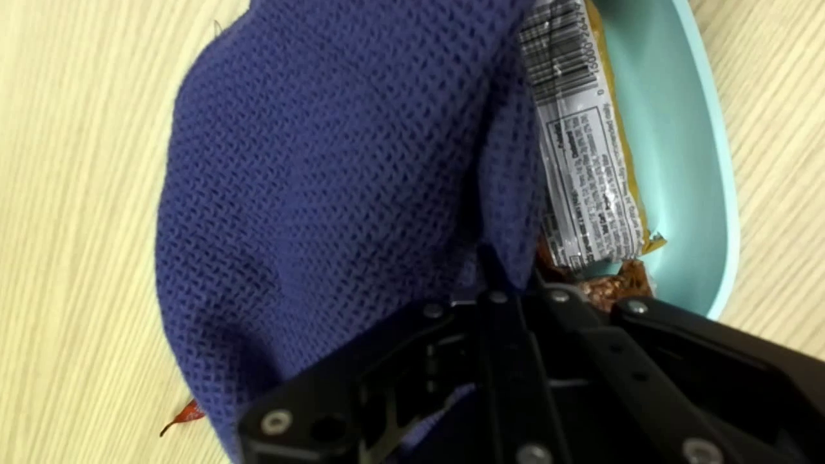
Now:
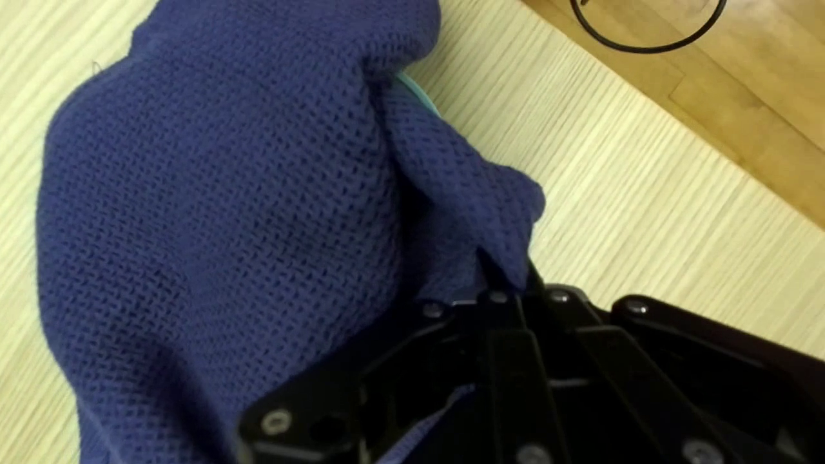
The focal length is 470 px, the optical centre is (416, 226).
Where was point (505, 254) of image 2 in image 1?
moved
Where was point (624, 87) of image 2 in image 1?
out of view
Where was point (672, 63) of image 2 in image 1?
out of view
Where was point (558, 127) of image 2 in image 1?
out of view
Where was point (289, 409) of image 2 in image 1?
on the gripper
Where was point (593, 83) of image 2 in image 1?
out of view
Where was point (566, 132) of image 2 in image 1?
out of view
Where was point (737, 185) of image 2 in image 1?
out of view
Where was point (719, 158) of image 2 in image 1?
out of view
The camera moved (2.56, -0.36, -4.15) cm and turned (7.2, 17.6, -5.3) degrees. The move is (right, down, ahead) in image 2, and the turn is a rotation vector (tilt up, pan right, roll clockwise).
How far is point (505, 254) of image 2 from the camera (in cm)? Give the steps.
In image 1: it moved, so can't triangulate
Estimated depth: about 13.9 cm
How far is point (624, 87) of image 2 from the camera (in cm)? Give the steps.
In image 1: out of view, so can't triangulate
Estimated depth: about 25.1 cm
